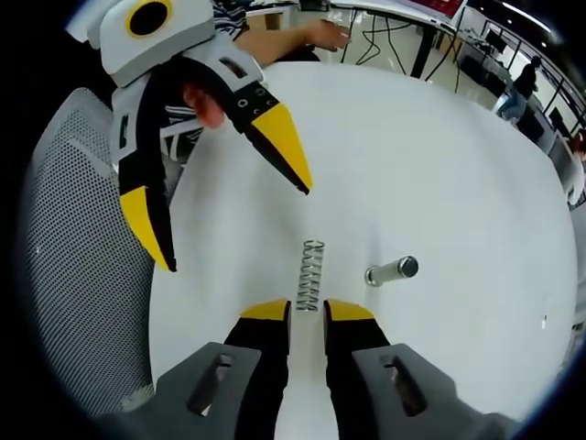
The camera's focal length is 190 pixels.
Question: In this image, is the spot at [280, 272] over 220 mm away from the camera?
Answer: no

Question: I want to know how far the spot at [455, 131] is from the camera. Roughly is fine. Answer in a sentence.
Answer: The depth is 204 mm.

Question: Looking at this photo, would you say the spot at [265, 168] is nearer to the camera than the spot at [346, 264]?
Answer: no

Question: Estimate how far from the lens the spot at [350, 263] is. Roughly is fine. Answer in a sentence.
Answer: I'd estimate 142 mm.

